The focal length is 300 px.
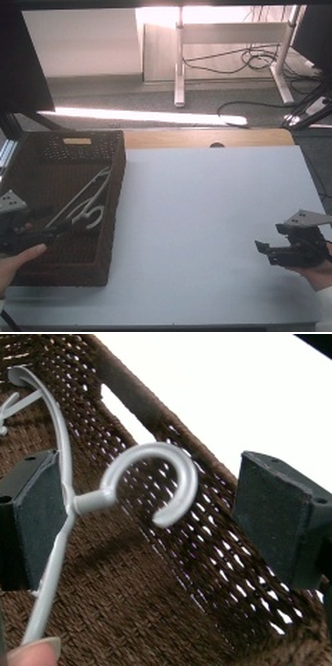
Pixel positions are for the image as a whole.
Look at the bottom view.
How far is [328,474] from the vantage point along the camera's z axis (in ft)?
1.304

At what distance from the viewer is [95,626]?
0.216 meters

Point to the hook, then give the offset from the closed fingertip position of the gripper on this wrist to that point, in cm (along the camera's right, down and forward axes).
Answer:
(184, 481), offset (1.9, -0.8, 9.3)

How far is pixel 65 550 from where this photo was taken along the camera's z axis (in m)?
0.241

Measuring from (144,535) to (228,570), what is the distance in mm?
87

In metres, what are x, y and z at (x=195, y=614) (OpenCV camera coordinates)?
(0.023, 0.092, 0.245)

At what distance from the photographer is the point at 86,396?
0.278m

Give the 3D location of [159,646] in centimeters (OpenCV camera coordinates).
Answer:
(-0.5, 10.8, 22.2)

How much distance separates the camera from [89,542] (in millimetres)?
253

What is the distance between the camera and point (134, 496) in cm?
26.6

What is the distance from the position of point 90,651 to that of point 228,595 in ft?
0.349

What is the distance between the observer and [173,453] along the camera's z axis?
20.2 cm

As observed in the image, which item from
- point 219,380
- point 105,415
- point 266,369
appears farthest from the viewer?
point 266,369

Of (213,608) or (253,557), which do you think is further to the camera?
(213,608)

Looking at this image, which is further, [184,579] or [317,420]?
[317,420]

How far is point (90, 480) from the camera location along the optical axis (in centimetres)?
28.5

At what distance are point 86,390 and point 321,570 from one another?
25.1 centimetres

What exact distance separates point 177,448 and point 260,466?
0.101 metres
